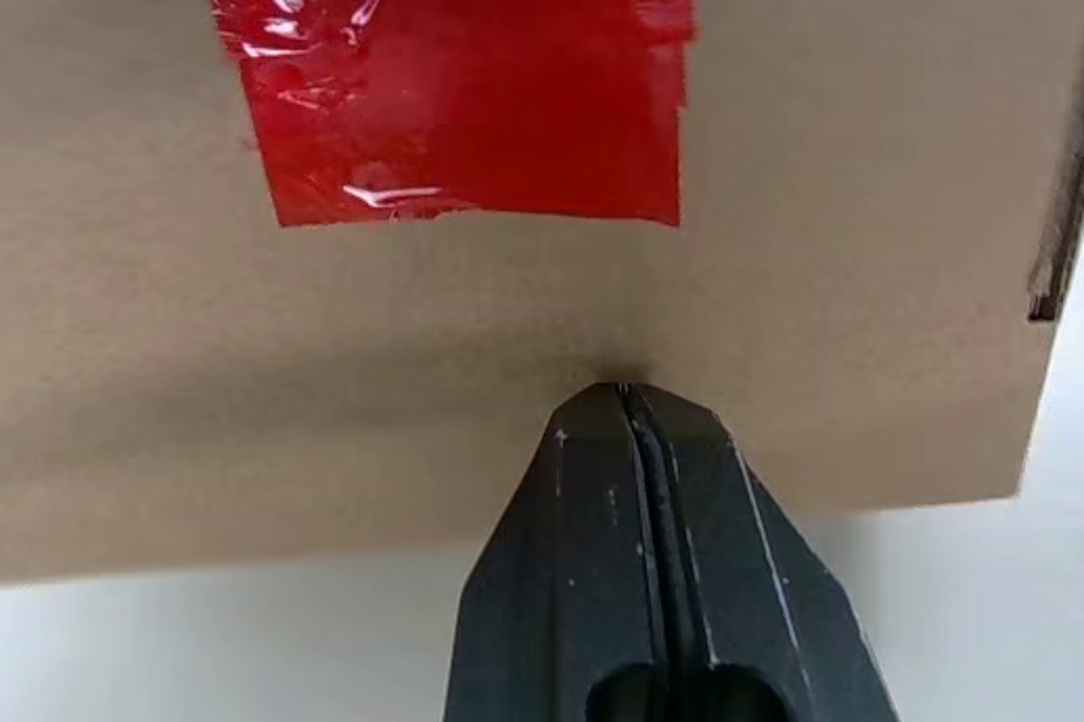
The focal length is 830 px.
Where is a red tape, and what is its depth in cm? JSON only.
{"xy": [446, 32], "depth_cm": 7.0}
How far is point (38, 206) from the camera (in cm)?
8.0
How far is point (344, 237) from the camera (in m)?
0.082
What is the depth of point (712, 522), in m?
0.067
